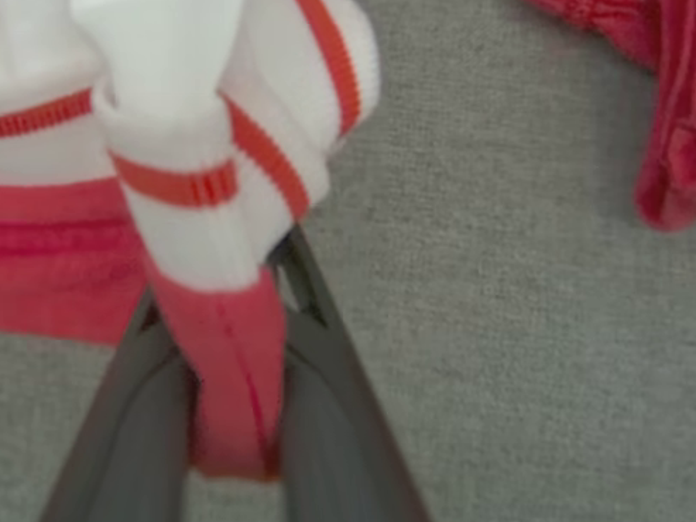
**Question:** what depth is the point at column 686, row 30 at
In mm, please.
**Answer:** Depth: 131 mm.

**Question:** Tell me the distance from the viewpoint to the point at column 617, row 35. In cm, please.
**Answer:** Somewhere near 15.1 cm.

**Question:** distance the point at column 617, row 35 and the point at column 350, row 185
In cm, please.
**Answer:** It comes to 6.2 cm.

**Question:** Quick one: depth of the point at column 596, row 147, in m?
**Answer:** 0.162 m from the camera.

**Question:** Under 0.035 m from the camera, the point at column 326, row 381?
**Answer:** nope

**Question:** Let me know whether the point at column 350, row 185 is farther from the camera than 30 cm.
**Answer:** nope

